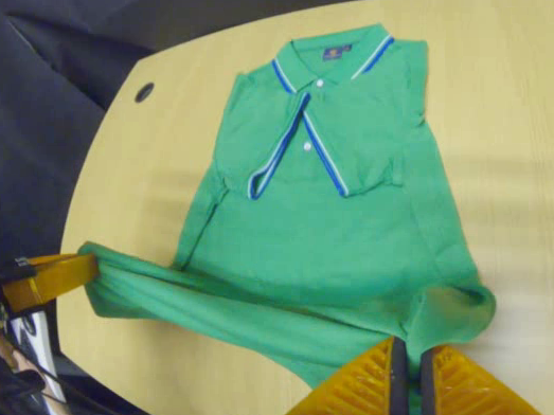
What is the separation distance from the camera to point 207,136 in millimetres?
486

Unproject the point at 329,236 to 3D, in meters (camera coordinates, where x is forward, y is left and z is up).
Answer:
(0.335, -0.052, -0.033)

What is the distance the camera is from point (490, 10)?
35.5 cm

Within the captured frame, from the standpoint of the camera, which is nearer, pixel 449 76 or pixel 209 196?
pixel 449 76

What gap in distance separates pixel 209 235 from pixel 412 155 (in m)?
0.256

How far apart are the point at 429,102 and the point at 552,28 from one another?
25.2cm

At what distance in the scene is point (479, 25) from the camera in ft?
1.158

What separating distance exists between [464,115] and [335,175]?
6.30 inches

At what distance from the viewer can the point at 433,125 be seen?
0.326 metres

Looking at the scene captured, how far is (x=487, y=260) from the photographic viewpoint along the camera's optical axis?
251mm

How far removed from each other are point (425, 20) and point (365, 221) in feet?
1.183

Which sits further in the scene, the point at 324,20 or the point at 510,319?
the point at 324,20

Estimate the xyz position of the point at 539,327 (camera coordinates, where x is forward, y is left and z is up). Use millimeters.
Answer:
(206, -208, -124)

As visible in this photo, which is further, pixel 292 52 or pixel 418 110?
pixel 292 52

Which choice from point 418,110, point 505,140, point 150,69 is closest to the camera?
point 505,140

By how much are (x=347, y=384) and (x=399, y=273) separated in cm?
20.5

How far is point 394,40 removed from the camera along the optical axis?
0.404m

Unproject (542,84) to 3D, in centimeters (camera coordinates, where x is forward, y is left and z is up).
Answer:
(27.7, -29.2, 16.8)

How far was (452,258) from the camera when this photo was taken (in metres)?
0.265

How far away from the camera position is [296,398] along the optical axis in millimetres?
292

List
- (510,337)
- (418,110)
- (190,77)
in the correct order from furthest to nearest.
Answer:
(190,77) → (418,110) → (510,337)

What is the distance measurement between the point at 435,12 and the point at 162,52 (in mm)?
621

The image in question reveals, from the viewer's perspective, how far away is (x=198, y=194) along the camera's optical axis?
1.444 feet
